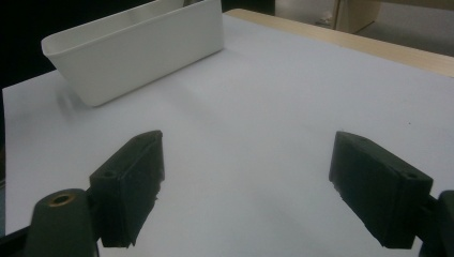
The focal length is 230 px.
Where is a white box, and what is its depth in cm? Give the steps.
Location: (112, 54)
Edges: (62, 73), (222, 22)
Span in pixels = √((222 − 62)² + (73 − 22)²) = 168 px
Real span ≈ 26.0 cm
Depth = focal length × real span / span in pixels = 230 × 26.0 / 168 = 35.6 cm
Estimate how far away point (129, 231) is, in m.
0.068
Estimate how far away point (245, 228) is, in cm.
19.6
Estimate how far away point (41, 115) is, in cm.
36.7
